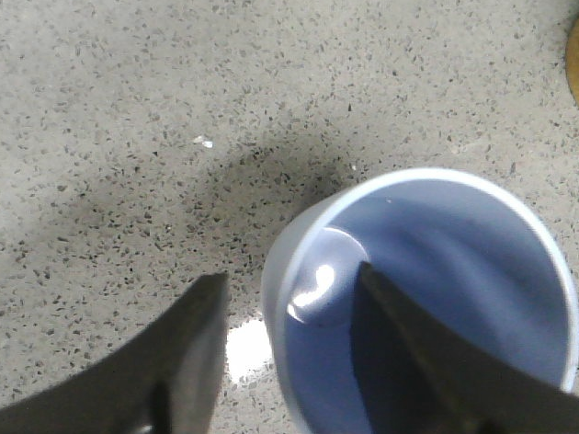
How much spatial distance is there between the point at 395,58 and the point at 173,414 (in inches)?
7.58

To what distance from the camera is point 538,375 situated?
4.75 inches

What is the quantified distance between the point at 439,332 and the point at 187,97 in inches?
6.14

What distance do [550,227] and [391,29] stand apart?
129 mm

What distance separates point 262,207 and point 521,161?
13.5cm

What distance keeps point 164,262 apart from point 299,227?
3.83 inches

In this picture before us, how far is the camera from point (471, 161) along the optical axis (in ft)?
0.740

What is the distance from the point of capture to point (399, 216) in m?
0.162

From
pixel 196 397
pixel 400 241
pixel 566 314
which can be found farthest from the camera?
pixel 400 241

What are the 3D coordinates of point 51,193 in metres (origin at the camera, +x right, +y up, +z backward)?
(-0.100, 0.010, -0.191)

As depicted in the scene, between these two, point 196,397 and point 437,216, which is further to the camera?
point 437,216

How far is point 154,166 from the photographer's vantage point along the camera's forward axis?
7.83 inches

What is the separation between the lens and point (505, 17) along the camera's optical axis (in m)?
0.230

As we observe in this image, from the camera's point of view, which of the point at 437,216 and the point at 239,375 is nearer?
the point at 437,216

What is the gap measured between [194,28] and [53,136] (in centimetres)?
7.8

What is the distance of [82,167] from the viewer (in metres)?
0.194

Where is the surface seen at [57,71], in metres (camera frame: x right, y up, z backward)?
(-0.099, 0.062, -0.192)

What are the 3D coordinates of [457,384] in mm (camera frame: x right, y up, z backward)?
(26, -26, -71)

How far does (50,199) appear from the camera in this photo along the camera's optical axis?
0.191 metres

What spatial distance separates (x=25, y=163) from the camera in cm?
19.0

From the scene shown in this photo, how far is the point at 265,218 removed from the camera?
207mm

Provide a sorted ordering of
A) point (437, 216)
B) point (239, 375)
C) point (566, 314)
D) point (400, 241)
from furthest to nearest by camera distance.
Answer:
point (239, 375) → point (400, 241) → point (437, 216) → point (566, 314)

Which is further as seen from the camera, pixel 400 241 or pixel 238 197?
pixel 238 197
